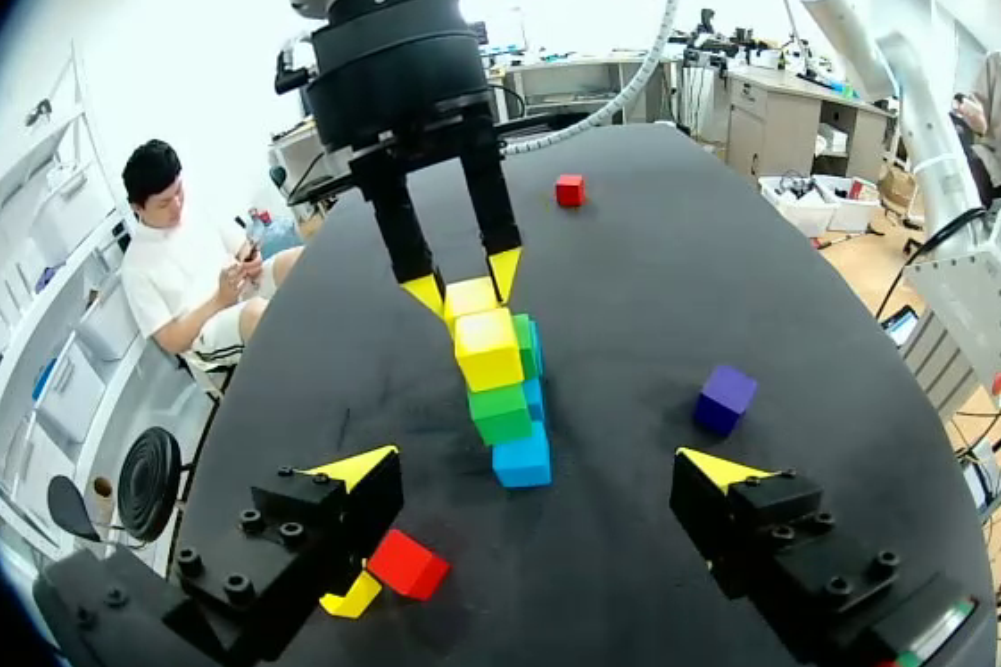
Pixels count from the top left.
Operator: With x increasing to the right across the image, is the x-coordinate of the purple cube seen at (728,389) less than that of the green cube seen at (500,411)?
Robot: no
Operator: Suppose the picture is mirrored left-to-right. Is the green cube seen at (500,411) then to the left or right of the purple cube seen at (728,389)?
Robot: right
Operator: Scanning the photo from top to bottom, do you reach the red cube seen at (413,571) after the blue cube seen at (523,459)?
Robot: yes
